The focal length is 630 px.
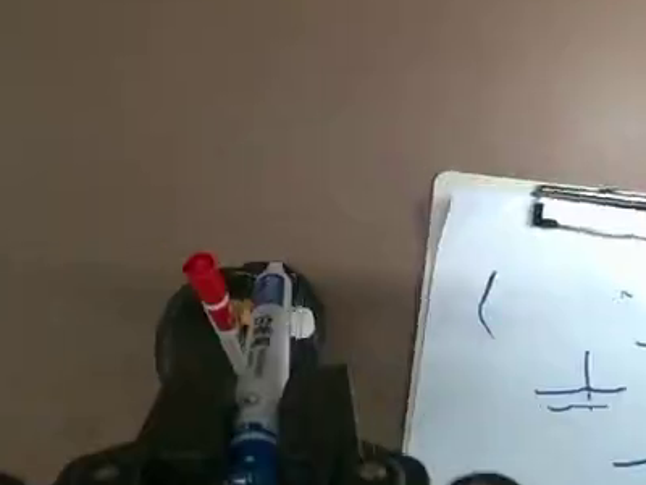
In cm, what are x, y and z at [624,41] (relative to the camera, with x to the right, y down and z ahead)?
(19.7, -13.2, 40.7)

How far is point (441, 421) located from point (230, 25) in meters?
0.306

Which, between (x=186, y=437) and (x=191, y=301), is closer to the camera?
(x=186, y=437)

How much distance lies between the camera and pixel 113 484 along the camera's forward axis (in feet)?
0.322

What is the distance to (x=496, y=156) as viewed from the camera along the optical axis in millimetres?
417

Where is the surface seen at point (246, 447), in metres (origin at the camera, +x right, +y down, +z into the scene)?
(-0.015, 0.039, 0.123)

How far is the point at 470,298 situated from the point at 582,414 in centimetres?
10.3

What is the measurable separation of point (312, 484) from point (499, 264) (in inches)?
12.94

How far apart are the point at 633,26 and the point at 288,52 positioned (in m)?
0.229

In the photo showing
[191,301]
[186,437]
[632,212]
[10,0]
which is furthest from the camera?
[10,0]

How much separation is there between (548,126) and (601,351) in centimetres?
15.0

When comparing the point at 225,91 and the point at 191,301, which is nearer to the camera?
the point at 191,301

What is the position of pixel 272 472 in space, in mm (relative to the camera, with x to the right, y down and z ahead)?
(-10, 44, 121)

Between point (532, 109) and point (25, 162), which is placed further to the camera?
point (25, 162)

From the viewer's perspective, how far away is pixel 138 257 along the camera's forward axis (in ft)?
1.442

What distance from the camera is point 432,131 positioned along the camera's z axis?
0.419 m

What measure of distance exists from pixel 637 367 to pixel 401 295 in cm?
15.7

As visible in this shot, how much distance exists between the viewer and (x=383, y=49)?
0.419 metres

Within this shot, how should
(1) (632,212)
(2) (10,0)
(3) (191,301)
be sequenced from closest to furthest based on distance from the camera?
(3) (191,301) → (1) (632,212) → (2) (10,0)

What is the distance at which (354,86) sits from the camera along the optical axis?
0.422 meters

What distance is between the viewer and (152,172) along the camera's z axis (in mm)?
436

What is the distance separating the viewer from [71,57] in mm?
437

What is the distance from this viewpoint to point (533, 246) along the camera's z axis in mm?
414
